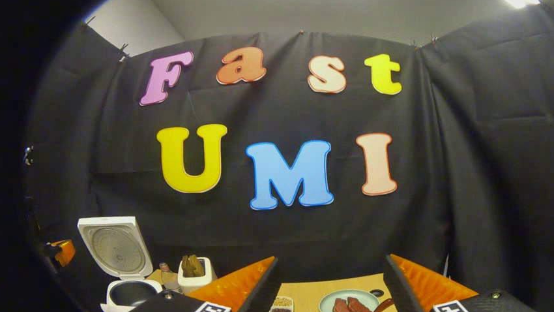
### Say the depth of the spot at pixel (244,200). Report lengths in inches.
33.7 in

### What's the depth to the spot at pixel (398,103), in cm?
88.6 cm

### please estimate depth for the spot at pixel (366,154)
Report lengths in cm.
84.9 cm

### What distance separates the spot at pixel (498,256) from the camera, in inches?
13.9 in

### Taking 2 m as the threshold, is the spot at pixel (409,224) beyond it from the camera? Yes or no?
no

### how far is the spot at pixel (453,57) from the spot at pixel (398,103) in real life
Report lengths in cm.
45.8 cm

